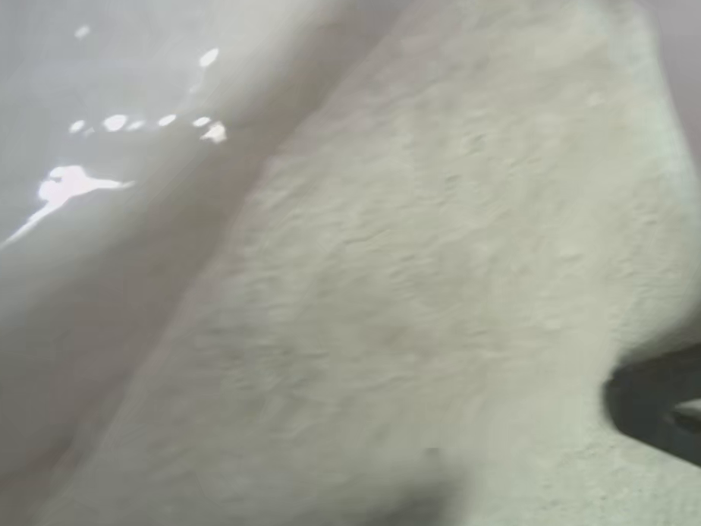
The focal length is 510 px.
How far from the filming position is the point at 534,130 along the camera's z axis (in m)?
0.103

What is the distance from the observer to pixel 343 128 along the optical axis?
0.096m

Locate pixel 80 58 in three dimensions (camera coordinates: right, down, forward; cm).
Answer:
(-4.7, -3.5, 10.5)

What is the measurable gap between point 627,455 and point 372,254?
0.290 feet

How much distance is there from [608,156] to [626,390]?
54 millimetres

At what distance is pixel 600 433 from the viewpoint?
0.121m

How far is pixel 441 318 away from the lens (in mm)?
105

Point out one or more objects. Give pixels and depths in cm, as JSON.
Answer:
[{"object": "towel", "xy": [419, 281], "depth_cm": 10.2}]

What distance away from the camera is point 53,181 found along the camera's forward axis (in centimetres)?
10.5

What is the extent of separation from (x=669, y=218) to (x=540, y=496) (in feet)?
0.238

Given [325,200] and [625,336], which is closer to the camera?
[325,200]

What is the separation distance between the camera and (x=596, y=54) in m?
0.104

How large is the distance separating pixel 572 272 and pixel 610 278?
11 millimetres

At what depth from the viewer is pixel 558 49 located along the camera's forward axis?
0.102 metres

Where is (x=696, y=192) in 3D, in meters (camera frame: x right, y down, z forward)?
(0.088, -0.017, 0.113)

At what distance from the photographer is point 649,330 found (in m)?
0.116
